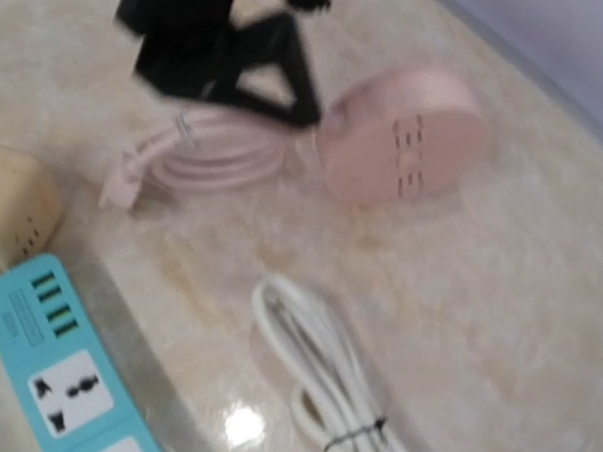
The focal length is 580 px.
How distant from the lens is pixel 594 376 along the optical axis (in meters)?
0.325

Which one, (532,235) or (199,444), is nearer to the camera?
(199,444)

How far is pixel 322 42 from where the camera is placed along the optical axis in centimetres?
45.3

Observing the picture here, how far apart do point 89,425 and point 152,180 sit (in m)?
0.163

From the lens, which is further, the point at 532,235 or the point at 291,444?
the point at 532,235

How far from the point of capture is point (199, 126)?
0.309 meters

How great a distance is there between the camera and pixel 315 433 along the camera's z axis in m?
0.281

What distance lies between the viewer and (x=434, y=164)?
0.344 metres

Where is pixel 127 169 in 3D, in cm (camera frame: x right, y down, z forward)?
(-9.9, -3.2, 32.4)

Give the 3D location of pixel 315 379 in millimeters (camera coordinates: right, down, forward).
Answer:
(7, 78, 289)

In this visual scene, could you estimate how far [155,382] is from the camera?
30.2cm

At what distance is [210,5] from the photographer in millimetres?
212

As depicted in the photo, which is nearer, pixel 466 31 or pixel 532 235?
pixel 532 235

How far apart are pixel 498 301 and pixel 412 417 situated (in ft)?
0.306

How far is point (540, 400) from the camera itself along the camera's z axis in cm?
31.5

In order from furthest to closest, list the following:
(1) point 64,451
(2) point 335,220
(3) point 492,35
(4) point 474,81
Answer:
(3) point 492,35, (4) point 474,81, (2) point 335,220, (1) point 64,451

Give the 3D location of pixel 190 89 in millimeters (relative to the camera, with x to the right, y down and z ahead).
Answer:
(-44, -54, 225)

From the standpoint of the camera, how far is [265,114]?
25.8 centimetres

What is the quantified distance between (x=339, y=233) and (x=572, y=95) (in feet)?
0.854

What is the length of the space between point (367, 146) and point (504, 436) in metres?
0.178

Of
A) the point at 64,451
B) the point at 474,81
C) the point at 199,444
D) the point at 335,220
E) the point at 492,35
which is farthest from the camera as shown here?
the point at 492,35

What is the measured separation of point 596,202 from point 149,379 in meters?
0.327

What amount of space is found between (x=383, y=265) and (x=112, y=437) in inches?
7.24
